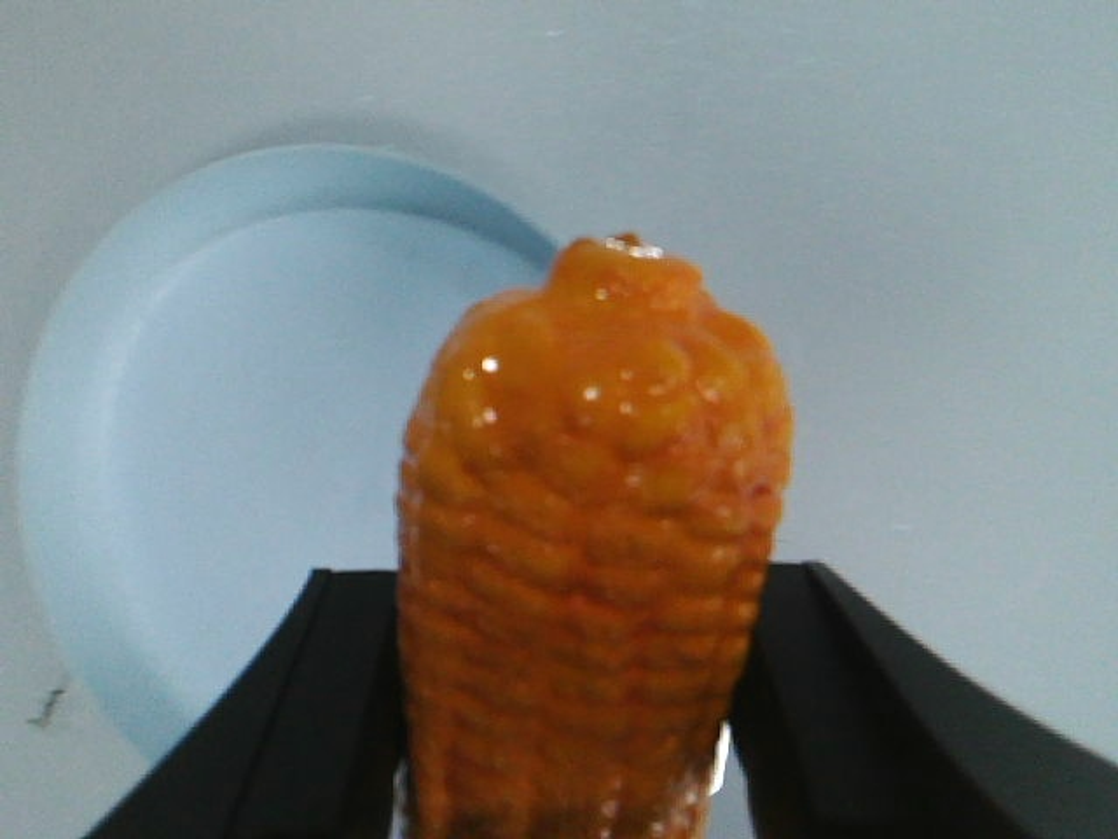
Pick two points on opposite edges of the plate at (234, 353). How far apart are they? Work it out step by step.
Real size ≈ 17.1 cm
Edges: (94, 693), (370, 151)
Apparent size = √((370 - 94)² + (693 - 151)²) = 608 px
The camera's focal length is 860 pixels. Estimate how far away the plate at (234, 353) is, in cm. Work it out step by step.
Depth = focal length × real size / apparent size = 860 × 17.1 / 608 = 24.2 cm
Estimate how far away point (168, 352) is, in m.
0.24
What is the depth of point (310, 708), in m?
0.09
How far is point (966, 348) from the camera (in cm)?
20.1
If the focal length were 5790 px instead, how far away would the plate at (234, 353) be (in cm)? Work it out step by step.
Depth = focal length × real size / apparent size = 5790 × 17.1 / 608 = 162.8 cm
